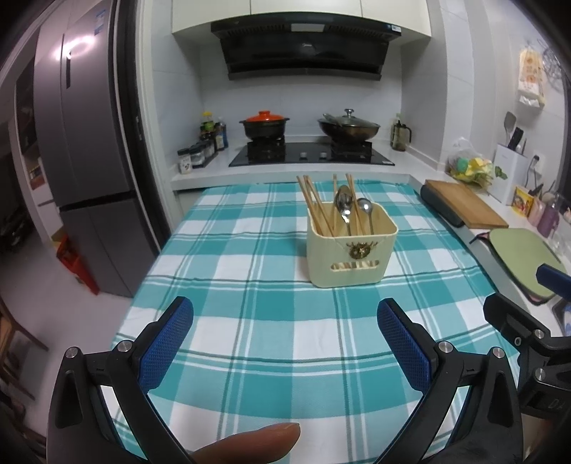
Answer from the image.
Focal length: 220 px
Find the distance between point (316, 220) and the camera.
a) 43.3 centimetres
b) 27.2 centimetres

a)

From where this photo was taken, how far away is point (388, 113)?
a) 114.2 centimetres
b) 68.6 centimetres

a)

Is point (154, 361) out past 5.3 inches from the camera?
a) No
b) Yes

a)

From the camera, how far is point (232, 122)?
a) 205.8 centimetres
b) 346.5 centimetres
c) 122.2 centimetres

c)

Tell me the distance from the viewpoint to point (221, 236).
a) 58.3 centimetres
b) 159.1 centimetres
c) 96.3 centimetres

a)

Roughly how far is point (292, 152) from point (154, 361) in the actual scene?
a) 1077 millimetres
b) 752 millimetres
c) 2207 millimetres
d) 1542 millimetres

a)

